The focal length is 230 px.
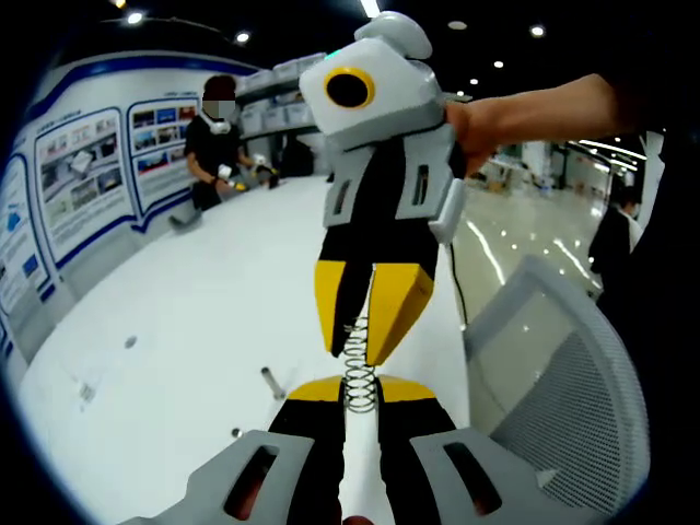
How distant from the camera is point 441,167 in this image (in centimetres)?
10.2

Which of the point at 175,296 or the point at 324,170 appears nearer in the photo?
the point at 175,296

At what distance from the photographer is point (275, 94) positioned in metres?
2.086

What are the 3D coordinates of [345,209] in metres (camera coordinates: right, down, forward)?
(-0.005, -0.033, 0.128)

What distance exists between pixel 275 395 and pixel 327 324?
20.2 cm

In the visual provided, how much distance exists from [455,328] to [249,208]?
3.343 feet

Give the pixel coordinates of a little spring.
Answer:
[359,376]

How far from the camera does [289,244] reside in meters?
0.621

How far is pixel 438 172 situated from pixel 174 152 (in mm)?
2630

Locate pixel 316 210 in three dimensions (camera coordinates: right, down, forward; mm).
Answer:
(-146, -224, 876)

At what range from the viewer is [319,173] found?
7.182 ft

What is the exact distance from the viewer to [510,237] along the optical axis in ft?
8.733

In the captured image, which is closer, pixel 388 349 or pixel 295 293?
pixel 388 349

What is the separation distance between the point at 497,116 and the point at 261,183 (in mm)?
1830

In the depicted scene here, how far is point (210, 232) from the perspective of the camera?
30.56 inches

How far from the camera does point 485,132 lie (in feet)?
0.471

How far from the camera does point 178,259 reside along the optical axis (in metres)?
0.588

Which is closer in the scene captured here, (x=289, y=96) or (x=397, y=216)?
(x=397, y=216)
